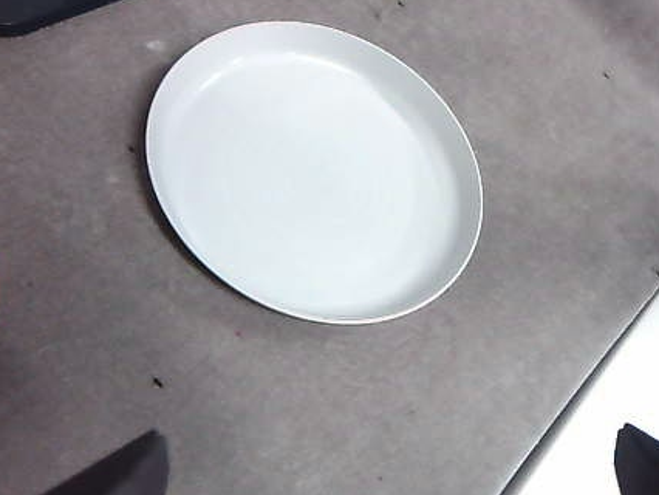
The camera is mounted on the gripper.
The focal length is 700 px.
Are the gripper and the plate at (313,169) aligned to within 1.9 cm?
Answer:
No.
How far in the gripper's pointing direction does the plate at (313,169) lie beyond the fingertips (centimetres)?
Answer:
28 cm.
